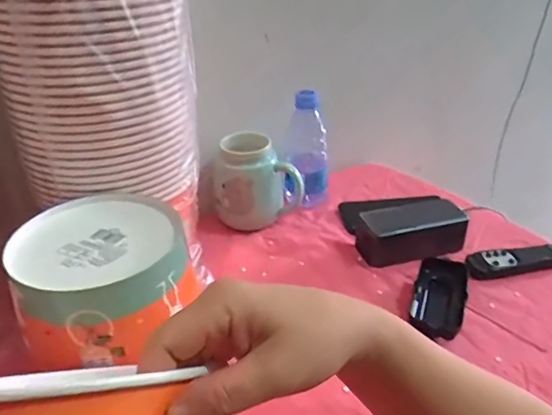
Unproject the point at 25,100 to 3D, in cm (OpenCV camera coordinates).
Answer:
(-20.0, -8.5, 39.1)

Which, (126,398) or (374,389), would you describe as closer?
(126,398)

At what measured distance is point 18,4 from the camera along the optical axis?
13.98 inches

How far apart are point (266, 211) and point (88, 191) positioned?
276 mm

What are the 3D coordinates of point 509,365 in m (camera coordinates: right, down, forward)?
(0.221, 0.149, 0.464)

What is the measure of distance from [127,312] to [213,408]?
0.15m

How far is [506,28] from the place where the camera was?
0.89 m

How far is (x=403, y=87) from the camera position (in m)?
1.02

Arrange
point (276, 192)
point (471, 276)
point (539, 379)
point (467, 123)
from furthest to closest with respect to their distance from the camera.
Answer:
point (467, 123) → point (276, 192) → point (471, 276) → point (539, 379)

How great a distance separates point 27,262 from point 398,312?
1.180 ft

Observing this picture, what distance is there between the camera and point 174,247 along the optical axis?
1.235ft

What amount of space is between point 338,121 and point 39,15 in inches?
36.91

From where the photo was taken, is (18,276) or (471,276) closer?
(18,276)

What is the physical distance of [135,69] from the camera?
1.308 feet

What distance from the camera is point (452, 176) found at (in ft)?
3.48

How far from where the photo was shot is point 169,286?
36.3 cm

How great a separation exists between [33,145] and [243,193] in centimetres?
28.1

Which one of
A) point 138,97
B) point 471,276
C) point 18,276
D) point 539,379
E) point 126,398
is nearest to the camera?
point 126,398

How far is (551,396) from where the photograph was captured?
436 millimetres

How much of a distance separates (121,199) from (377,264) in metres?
0.32

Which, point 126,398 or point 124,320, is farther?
point 124,320

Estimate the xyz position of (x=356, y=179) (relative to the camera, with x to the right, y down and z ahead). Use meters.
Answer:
(0.126, -0.043, 0.770)

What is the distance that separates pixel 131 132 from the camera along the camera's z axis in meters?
0.42
